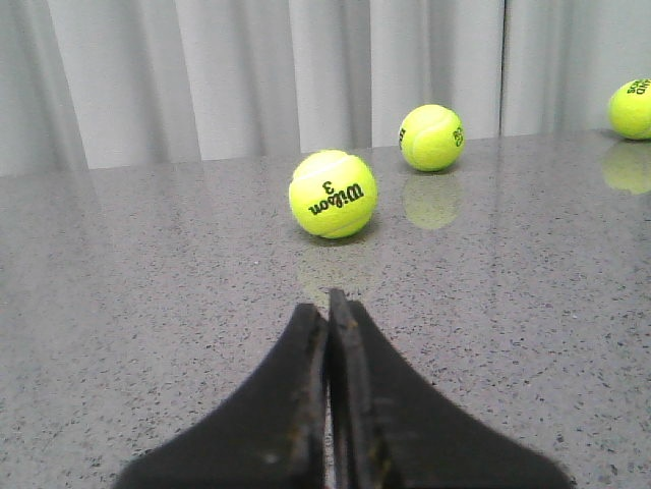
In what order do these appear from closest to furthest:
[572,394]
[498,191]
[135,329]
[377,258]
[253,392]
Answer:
[253,392]
[572,394]
[135,329]
[377,258]
[498,191]

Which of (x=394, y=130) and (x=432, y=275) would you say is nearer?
(x=432, y=275)

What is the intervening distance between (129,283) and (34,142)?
0.453 meters

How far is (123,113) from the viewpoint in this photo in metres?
0.672

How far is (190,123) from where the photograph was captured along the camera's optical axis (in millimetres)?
679

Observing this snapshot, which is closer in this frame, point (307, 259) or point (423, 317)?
point (423, 317)

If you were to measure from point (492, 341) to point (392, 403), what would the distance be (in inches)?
7.97

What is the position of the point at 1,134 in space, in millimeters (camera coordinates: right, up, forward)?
(-446, 119, 690)

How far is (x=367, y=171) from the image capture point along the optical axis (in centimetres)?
38.9

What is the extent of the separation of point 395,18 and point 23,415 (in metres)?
0.541

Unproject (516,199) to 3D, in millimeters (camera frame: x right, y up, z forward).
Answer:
(167, 20, 441)

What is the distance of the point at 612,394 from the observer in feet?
0.711

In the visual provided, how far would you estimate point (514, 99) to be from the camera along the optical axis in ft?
2.085

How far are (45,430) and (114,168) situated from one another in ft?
1.752

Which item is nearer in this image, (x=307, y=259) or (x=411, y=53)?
(x=307, y=259)

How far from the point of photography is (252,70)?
0.647m

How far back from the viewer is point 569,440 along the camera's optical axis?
0.647 feet

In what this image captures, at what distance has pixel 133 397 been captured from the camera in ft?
0.817

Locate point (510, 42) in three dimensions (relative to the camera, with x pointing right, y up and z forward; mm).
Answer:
(224, 218, 612)

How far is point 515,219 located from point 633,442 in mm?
229

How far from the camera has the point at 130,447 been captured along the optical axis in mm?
219

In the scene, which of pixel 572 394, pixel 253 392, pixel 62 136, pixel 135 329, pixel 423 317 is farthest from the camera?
pixel 62 136

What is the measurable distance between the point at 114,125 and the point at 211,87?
0.484 ft
